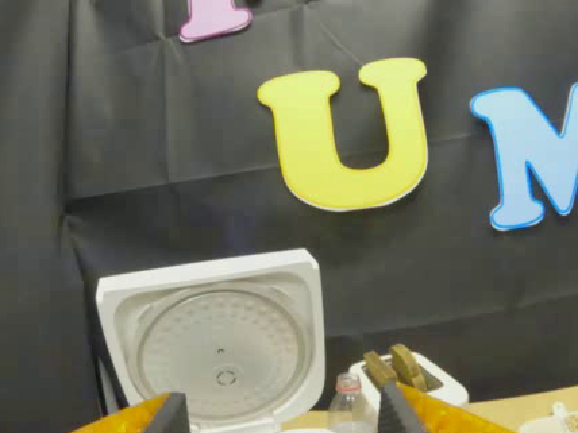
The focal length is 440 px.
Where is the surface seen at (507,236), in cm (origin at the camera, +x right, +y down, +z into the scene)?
(44.8, 5.1, 80.7)

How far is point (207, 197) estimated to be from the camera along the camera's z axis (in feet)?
3.10

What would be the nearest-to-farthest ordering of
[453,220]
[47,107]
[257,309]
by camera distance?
[257,309]
[453,220]
[47,107]

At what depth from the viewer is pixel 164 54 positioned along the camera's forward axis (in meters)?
0.99

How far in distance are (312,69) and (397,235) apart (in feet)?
1.49

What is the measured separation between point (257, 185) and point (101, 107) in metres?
0.48

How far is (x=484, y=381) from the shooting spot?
2.679ft

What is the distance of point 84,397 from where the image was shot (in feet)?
2.95

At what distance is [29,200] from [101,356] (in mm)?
496

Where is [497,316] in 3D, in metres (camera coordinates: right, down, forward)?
(0.437, 0.241, 0.810)

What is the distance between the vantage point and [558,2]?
0.78 meters

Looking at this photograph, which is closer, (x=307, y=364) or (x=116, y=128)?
(x=307, y=364)

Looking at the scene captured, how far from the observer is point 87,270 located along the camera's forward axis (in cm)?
98.9

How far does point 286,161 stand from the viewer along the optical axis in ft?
2.96

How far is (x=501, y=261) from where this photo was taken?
0.81m

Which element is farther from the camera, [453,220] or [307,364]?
[453,220]

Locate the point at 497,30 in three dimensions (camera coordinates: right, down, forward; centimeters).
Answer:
(48.0, -47.5, 81.6)

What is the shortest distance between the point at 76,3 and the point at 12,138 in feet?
1.87

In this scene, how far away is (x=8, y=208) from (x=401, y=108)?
0.89 metres

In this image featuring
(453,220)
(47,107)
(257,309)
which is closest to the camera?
(257,309)

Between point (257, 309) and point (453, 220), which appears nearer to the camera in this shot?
point (257, 309)

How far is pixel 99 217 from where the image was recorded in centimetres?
98.6

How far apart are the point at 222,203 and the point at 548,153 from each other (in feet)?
2.37
